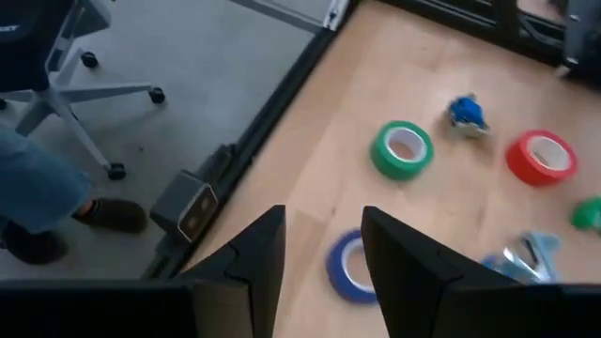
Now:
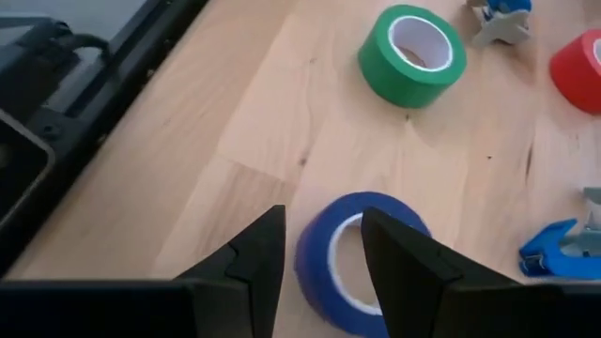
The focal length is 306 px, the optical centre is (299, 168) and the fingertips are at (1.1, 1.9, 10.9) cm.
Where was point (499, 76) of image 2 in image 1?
[465, 160]
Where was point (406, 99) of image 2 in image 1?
[397, 175]
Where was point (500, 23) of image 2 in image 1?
[463, 128]
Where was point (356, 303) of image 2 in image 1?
[356, 284]
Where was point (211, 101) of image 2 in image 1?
[284, 175]
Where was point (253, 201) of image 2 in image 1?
[305, 232]
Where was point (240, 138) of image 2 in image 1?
[300, 197]
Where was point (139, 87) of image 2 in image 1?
[246, 167]
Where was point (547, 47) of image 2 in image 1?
[505, 140]
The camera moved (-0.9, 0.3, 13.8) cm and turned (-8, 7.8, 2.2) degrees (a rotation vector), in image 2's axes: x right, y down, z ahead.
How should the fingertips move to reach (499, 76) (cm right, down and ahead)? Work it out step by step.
Match in image 1: (465, 160)
Lens distortion: small
Corrected for the turn = (465, 160) rotated by (8, -7.8, -2.2) degrees = (415, 113)
Disparity in x = 415 - 499 = -84 px
Pixels from centre = 415 - 299 = 116 px
Depth = (focal length * move right - pixels from centre * move ahead) / disparity = (306 * (-0.9) - 116 * 13.8) / (-84) = (-275.4 - 1600.8) / (-84) = -1876.2 / (-84) = 22.3 cm
Right of the camera: about 14.7 cm
Down from the camera: about -6.8 cm
From the fingertips = (right, down, depth) - fingertips = (14.7, -6.8, 22.3) - (1.1, 1.9, 10.9) = (13.6, -8.7, 11.4) cm
Would the fingertips close on that exact spot? no
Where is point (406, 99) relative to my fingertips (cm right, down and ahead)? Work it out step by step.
Match in image 1: (397, 175)
Lens distortion: small
Corrected for the turn = (397, 175) rotated by (8, -7.8, -2.2) degrees = (353, 130)
Disparity in x = 353 - 406 = -53 px
Pixels from centre = 353 - 299 = 54 px
Depth = (focal length * move right - pixels from centre * move ahead) / disparity = (306 * (-0.9) - 54 * 13.8) / (-53) = (-275.4 - 745.2) / (-53) = -1020.6 / (-53) = 19.3 cm
Right of the camera = (x - centre x) * depth / focal length = (406 - 299) * 19.3 / 306 = 6.7 cm
Down from the camera = (y - centre y) * depth / focal length = (99 - 168) * 19.3 / 306 = -4.4 cm
From the fingertips = (right, down, depth) - fingertips = (6.7, -4.4, 19.3) - (1.1, 1.9, 10.9) = (5.6, -6.3, 8.4) cm
Would the fingertips close on that exact spot? no
